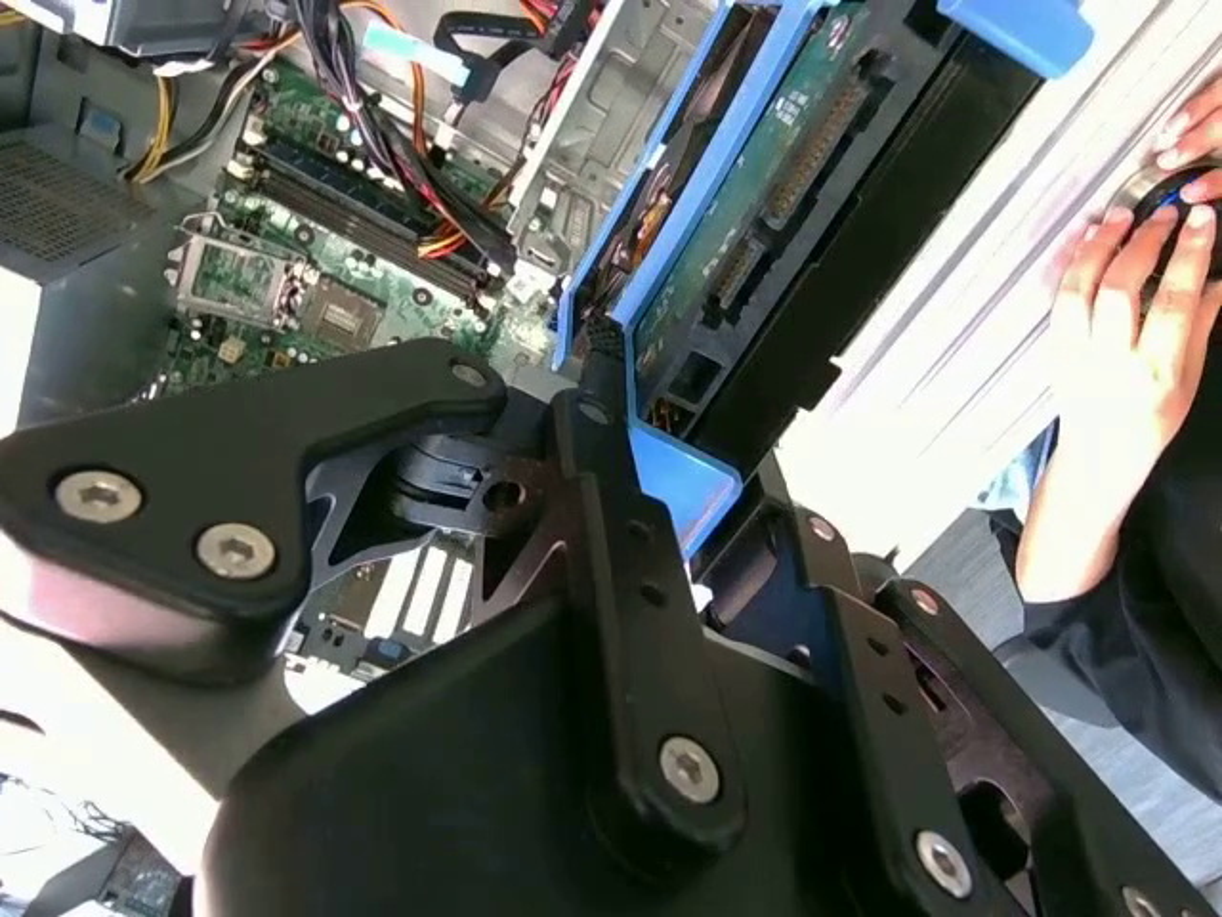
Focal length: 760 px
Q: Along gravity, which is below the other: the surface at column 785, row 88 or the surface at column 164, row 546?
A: surface at column 785, row 88
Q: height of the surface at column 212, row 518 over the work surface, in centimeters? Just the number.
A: 40
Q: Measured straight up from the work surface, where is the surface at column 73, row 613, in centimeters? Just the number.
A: 41
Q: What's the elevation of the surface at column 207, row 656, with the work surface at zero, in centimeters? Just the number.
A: 41
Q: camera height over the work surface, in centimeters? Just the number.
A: 46
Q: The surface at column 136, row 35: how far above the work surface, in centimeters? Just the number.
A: 14
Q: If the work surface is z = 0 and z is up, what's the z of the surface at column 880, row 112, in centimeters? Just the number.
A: 34
